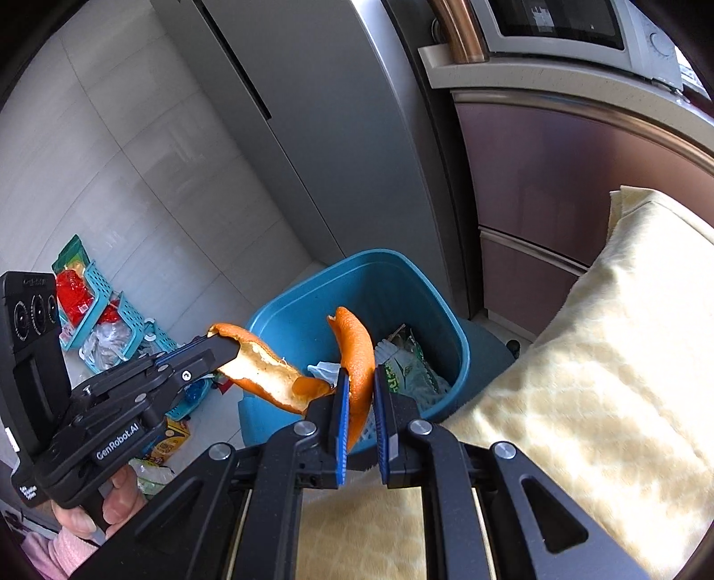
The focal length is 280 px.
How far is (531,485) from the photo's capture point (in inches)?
2.04

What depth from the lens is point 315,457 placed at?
70mm

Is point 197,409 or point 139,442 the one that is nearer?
point 139,442

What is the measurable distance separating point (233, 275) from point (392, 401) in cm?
137.3

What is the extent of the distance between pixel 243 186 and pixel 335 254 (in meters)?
0.553

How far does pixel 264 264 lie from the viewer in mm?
1364

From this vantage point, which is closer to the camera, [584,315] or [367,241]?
[584,315]

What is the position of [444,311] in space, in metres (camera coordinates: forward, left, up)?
(0.208, -0.067, -0.001)

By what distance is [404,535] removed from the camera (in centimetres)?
8.5

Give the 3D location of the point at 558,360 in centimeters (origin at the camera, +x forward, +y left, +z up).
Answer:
(10.2, -9.3, -2.4)

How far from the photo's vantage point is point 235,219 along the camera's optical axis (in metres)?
1.160

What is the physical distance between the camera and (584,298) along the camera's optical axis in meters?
0.118

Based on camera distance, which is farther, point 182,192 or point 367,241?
point 182,192

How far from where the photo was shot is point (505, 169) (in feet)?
1.348

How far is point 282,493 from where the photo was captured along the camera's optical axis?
0.177 ft

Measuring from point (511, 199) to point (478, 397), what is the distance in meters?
0.492

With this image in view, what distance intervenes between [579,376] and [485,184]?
0.507 metres
